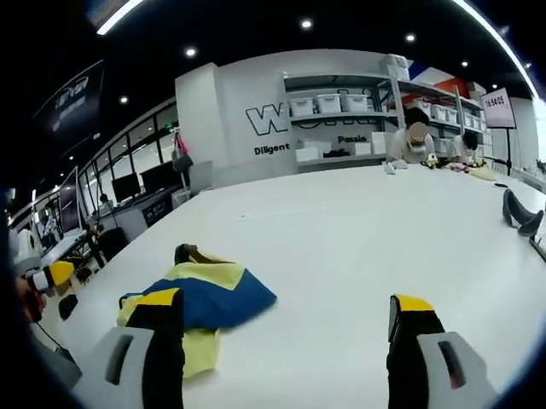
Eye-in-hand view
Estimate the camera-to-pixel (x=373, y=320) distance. About 16.3 centimetres
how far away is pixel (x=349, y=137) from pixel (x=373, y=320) About 283.7 centimetres
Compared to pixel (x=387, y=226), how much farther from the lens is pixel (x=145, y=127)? About 247.2 centimetres
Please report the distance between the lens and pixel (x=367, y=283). About 22.1 centimetres
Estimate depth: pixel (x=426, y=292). About 16.7 centimetres
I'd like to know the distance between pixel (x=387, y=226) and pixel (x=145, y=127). About 460.8 centimetres
